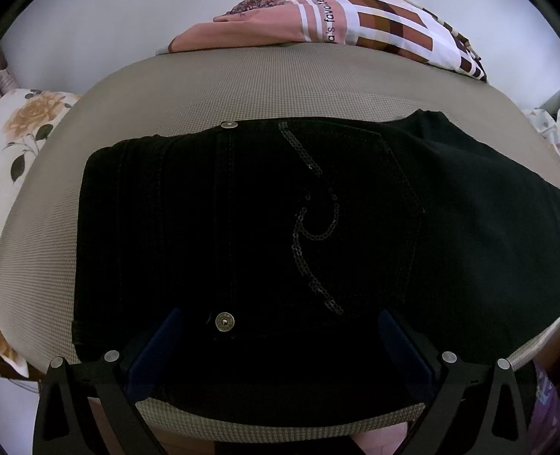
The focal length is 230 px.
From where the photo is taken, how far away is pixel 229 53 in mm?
306

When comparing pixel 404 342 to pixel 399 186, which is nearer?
pixel 404 342

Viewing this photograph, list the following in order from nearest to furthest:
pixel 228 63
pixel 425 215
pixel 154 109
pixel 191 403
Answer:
pixel 191 403 < pixel 425 215 < pixel 154 109 < pixel 228 63

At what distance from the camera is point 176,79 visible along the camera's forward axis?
0.884 feet

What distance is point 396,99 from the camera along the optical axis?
0.23m

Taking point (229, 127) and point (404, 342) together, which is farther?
point (229, 127)

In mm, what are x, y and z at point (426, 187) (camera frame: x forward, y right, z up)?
(124, 94, 27)

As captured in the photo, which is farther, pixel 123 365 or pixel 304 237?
pixel 304 237

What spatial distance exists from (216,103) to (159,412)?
0.921 feet

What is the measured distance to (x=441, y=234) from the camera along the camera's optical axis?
0.11 m

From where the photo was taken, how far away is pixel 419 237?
0.368 feet

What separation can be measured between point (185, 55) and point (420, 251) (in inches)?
19.50

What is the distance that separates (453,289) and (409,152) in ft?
0.30

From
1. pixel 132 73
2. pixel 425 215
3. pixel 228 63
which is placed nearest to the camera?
pixel 425 215

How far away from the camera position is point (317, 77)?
9.69 inches

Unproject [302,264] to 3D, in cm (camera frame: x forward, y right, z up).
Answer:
(10.6, 1.1, -1.7)

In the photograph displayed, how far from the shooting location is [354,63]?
0.901ft

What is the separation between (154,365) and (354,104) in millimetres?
272

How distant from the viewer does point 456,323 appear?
9.3 centimetres

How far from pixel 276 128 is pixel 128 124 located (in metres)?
0.23

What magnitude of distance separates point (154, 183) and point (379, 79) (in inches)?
12.35

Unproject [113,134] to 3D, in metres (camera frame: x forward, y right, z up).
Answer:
(0.215, -0.209, 0.120)

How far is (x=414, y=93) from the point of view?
0.24 metres
